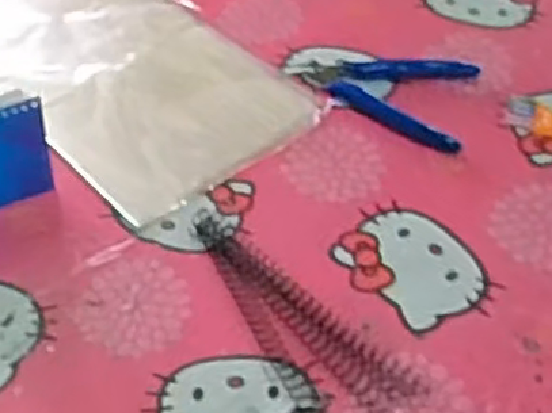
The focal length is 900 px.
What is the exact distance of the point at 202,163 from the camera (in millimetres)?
609

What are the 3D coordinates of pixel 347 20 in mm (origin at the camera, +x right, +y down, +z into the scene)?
(54, -146, 721)

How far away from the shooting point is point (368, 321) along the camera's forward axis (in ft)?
1.789

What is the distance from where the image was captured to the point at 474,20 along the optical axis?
0.728 metres

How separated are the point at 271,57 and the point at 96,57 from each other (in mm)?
132

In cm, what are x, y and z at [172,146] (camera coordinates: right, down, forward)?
(-7.1, -4.1, 61.5)

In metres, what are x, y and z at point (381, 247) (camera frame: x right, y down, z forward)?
(0.061, 0.024, 0.581)

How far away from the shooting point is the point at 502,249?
1.927 ft

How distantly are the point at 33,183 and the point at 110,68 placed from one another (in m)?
0.128

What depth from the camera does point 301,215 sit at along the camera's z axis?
591 millimetres

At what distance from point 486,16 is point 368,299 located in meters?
0.287

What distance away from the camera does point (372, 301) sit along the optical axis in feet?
1.818

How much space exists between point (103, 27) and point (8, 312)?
0.262 m

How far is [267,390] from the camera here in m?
0.508

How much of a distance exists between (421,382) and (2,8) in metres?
0.429

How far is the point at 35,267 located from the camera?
0.542 meters

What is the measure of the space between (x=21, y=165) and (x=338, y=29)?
28.6 centimetres

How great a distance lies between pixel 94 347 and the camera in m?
0.515
